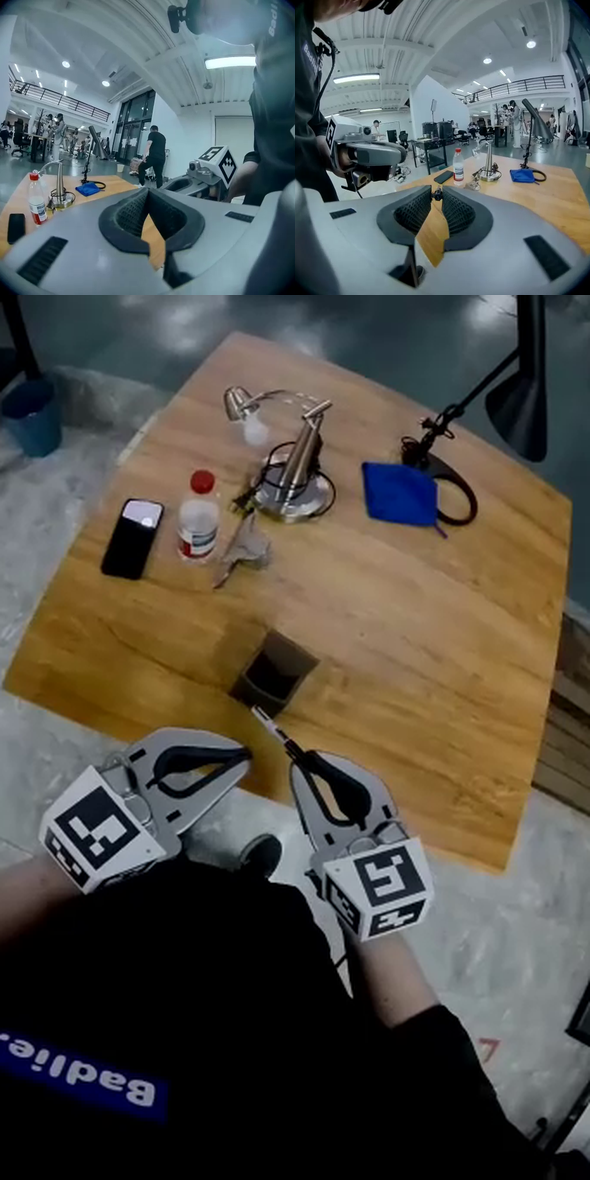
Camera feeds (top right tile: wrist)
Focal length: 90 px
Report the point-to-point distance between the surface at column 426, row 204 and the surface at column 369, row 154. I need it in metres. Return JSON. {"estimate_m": 0.11}
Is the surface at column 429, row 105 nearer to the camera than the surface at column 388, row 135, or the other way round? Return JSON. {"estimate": "surface at column 388, row 135"}
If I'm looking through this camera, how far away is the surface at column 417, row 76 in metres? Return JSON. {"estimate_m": 2.00}
